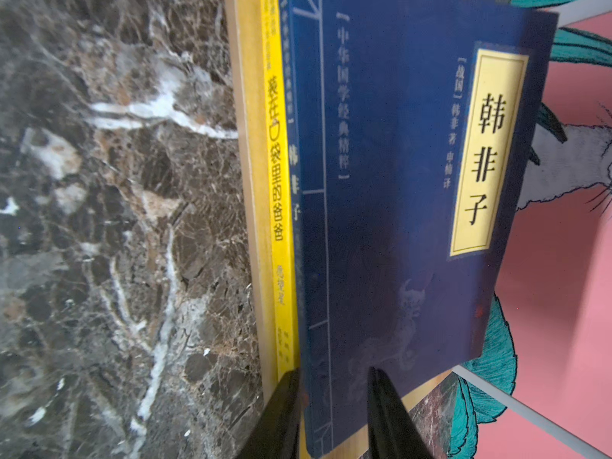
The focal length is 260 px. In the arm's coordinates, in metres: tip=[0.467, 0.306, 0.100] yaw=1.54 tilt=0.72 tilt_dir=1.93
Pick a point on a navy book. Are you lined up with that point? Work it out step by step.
Navy book: at (398, 199)
Where the gripper would land if lowered straight down: (286, 343)
Offset right in the picture ~ 0.045 m
Offset up in the picture ~ 0.060 m
Picture right, in the arm's axes = (cos(yaw), sin(yaw)) = (cos(1.54), sin(1.54)) = (0.031, 1.000)
Picture up, in the arm's axes = (-sin(yaw), cos(yaw)) = (-1.000, 0.031)
Move = offset right * picture right + offset up * picture up = 0.045 * (0.031, 1.000) + 0.060 * (-1.000, 0.031) = (-0.059, 0.047) m
New position = tip + move = (0.467, 0.306) + (-0.059, 0.047) = (0.408, 0.353) m
Length of the move = sqrt((-0.059)**2 + 0.047**2) = 0.075 m
Lined up (within 0.02 m)? 0.075 >= 0.02, so no
